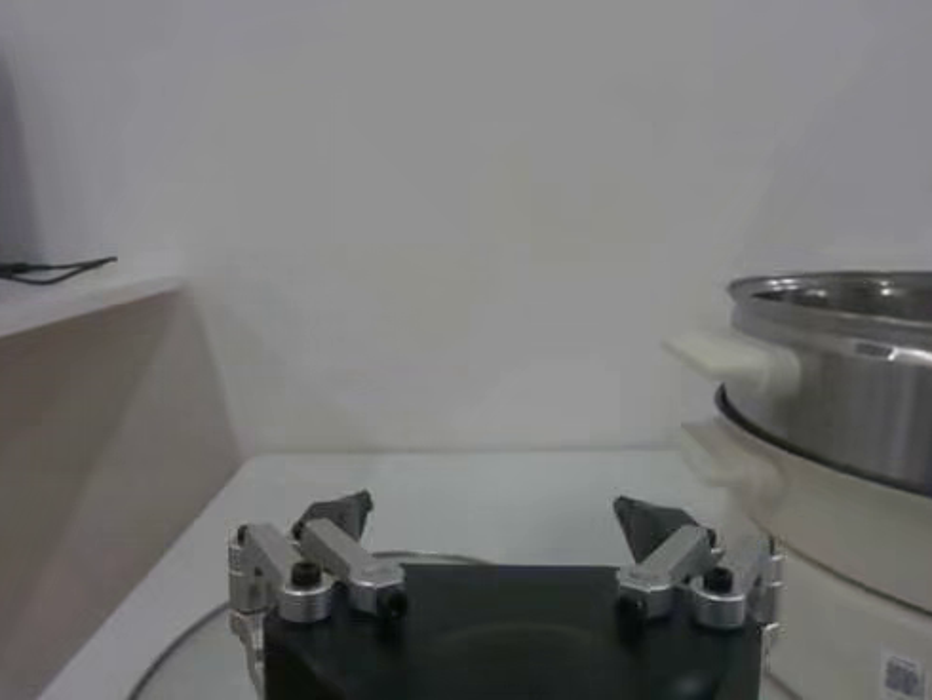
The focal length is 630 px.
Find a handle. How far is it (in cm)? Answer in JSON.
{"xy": [754, 366], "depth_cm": 31.9}
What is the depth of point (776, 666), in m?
0.356
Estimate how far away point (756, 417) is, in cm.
35.4
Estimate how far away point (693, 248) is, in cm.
66.3
